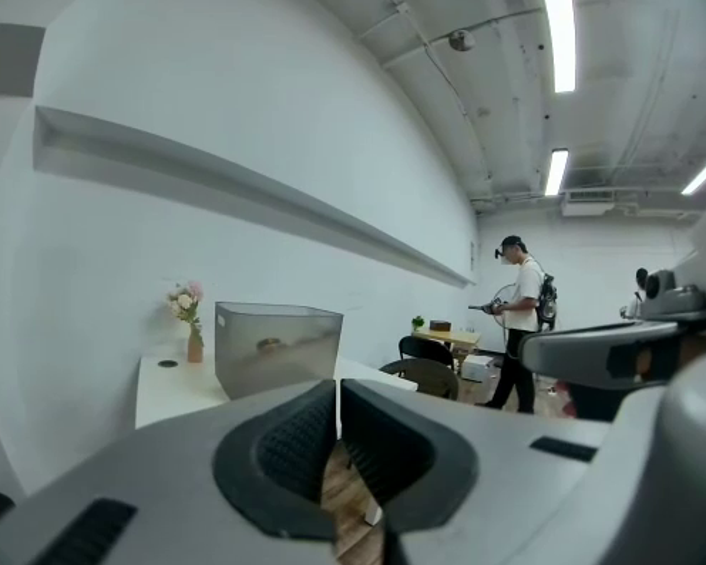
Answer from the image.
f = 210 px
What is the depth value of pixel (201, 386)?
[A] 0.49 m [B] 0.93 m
[A]
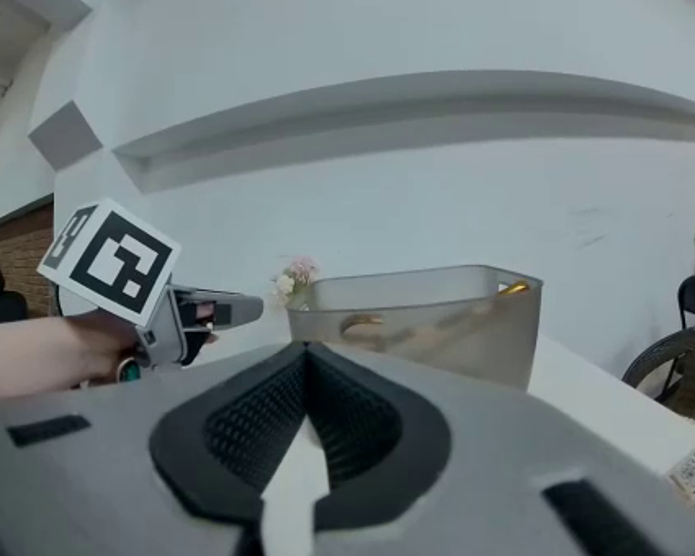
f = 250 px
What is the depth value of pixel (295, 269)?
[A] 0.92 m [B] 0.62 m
[B]
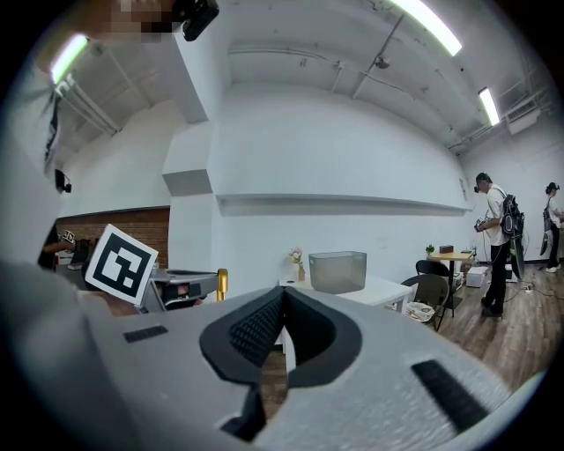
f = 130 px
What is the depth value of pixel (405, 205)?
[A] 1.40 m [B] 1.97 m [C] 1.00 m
[A]
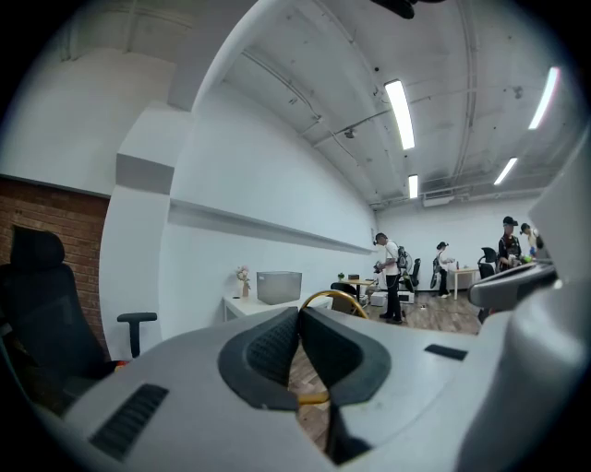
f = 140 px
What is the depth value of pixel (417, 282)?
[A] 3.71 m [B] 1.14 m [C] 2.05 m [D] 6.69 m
[A]
